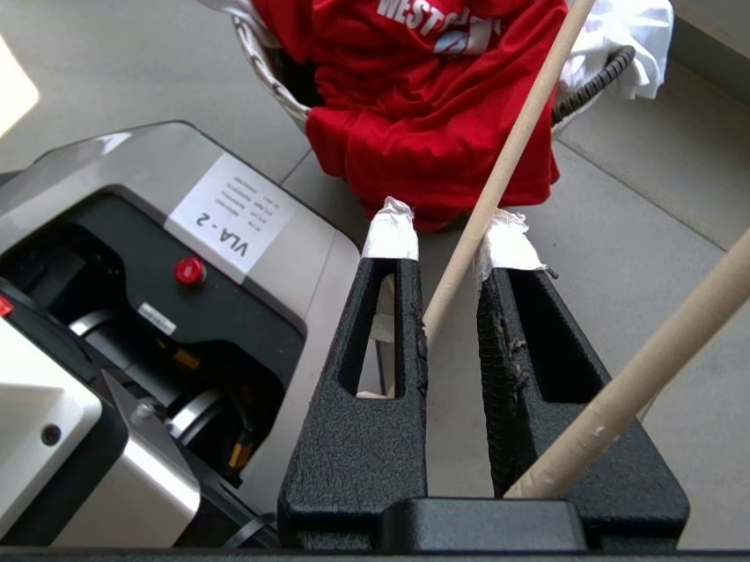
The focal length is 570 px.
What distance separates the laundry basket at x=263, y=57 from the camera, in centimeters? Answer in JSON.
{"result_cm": 54.9}
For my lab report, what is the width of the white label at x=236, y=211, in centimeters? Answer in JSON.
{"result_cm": 9.8}
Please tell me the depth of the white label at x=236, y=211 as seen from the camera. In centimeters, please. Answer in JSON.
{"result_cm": 56.5}
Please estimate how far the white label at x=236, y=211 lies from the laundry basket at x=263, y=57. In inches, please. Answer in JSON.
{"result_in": 5.9}
